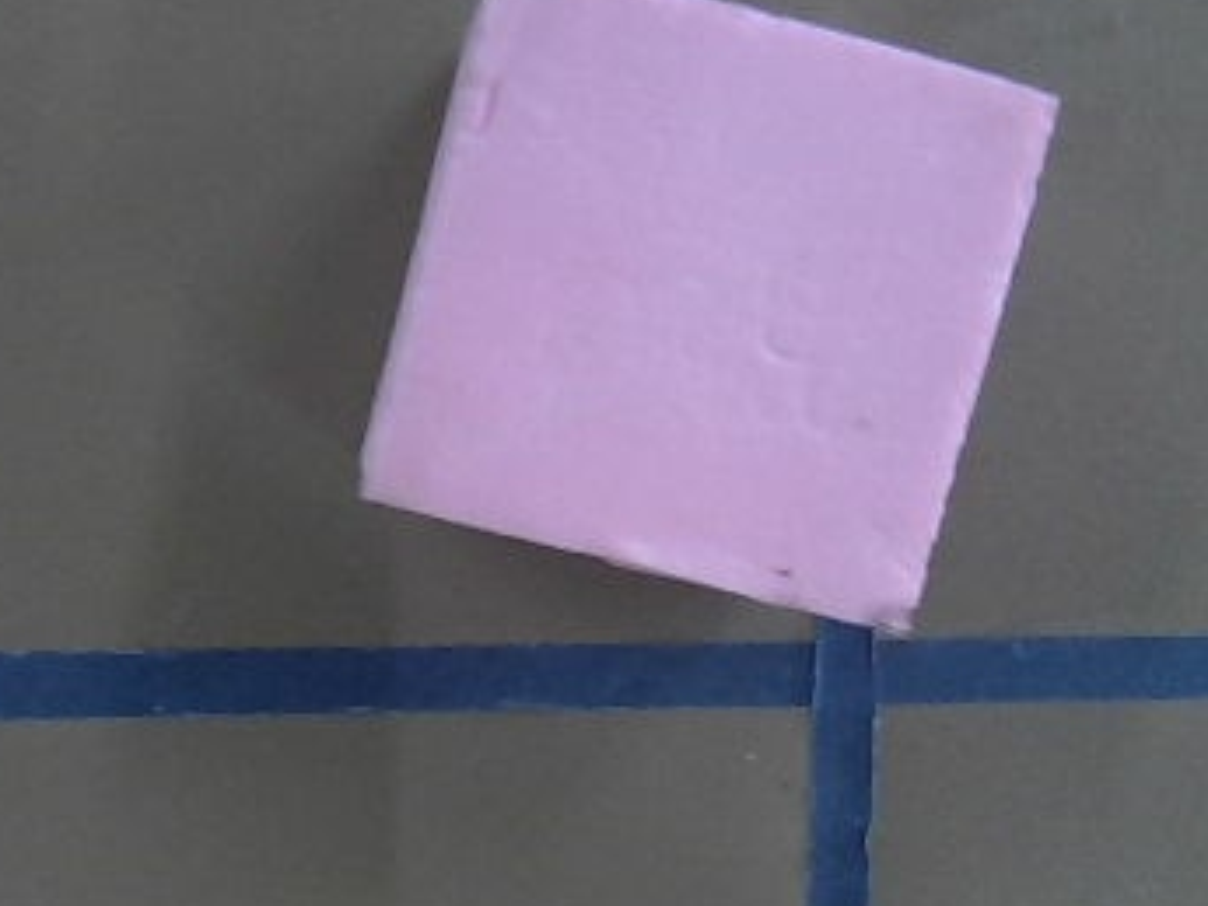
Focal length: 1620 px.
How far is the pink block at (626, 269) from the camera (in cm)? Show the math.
Physical size ≈ 6.2 cm
Edges: (424, 216), (983, 363)
Apparent size = sqrt((983 - 424)^2 + (363 - 216)^2) = 578 px
Distance = focal length * physical size / apparent size = 1620 * 6.2 / 578 = 17.4 cm
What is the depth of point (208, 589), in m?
0.23
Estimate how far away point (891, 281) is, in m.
0.17
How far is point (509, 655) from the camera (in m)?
0.23
